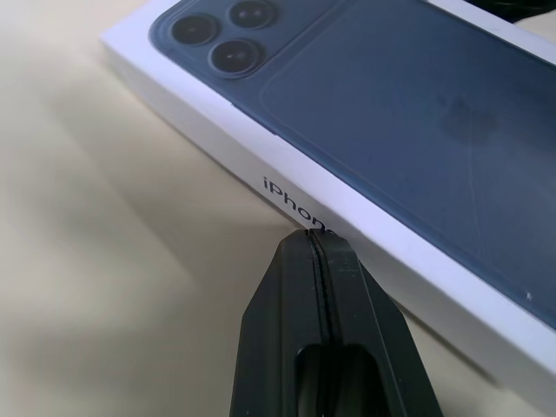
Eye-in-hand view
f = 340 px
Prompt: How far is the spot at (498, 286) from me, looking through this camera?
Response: 7.5cm.

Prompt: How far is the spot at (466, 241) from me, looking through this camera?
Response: 7.9cm.

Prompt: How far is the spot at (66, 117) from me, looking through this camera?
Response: 11.4cm.

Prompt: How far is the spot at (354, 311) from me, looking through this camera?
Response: 6.2cm.

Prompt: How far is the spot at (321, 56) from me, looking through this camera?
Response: 10.0cm.

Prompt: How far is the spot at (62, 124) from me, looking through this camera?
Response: 11.3cm.

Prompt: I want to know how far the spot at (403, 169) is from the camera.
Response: 8.6cm.

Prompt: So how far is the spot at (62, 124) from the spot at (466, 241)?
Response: 12.6cm.

